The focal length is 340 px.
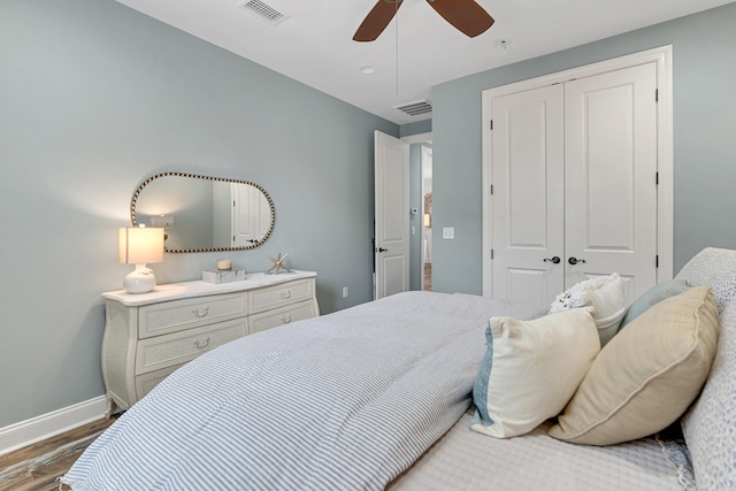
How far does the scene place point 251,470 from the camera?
679 mm

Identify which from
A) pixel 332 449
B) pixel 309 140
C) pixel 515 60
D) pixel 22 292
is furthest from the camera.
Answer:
pixel 309 140

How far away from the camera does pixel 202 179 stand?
107 inches

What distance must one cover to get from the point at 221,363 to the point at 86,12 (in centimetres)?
246

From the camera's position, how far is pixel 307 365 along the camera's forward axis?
1.03m

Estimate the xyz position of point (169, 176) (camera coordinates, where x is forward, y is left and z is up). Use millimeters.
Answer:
(2533, 1468, 511)

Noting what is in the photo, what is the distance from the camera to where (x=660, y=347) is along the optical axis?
2.28 feet

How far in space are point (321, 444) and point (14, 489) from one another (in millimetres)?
1890

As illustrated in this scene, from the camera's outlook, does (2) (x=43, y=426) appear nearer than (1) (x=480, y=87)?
Yes

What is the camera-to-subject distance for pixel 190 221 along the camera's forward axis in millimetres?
2668

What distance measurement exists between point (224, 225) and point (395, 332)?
6.78 feet

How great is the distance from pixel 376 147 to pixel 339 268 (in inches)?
60.7

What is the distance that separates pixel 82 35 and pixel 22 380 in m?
2.08

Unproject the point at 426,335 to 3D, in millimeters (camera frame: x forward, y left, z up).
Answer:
(1359, -231, -356)

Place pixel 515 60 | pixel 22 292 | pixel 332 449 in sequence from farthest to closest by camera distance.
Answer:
pixel 515 60 → pixel 22 292 → pixel 332 449

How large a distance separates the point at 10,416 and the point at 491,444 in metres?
2.56

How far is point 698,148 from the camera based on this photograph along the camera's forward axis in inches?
95.3

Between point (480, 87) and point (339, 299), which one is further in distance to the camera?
point (339, 299)

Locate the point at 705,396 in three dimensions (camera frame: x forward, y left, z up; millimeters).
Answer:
(657, -648, -289)

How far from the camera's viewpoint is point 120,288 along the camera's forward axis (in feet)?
7.55

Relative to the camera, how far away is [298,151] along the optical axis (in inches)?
138

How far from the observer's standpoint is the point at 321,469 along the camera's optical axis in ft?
2.25

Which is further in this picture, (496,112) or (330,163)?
(330,163)
